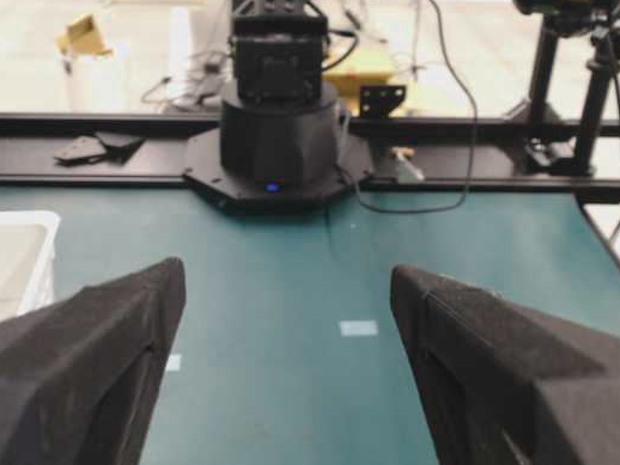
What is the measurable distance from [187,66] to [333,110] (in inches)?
99.88

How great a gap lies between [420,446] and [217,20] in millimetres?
3646

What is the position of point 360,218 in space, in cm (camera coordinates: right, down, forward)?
(5.1, -1.5, 77.6)

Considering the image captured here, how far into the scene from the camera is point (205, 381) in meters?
0.56

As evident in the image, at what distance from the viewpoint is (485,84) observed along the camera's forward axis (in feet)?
10.97

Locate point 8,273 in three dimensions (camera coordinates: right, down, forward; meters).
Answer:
(-0.212, 0.029, 0.526)

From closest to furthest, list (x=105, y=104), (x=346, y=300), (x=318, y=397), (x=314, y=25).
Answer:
(x=318, y=397) < (x=346, y=300) < (x=314, y=25) < (x=105, y=104)

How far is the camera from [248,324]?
2.023ft

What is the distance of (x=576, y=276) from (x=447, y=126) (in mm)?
318

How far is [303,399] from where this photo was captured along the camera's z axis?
0.55 metres

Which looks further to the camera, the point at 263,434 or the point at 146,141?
the point at 146,141

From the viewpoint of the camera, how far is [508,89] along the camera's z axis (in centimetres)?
331.2

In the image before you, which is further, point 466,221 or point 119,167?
point 119,167

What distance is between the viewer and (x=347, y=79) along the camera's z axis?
1.16m

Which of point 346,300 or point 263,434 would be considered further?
point 346,300

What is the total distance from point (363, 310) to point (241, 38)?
0.963 feet

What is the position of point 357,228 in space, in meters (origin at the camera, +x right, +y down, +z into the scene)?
(0.047, -0.004, 0.756)

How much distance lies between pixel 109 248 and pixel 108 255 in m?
0.01

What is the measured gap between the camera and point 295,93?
0.78 m

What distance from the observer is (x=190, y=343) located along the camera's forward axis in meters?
0.59

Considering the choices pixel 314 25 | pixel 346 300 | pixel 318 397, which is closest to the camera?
pixel 318 397

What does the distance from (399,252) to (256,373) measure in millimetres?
216

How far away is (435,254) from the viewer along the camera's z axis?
2.377 feet
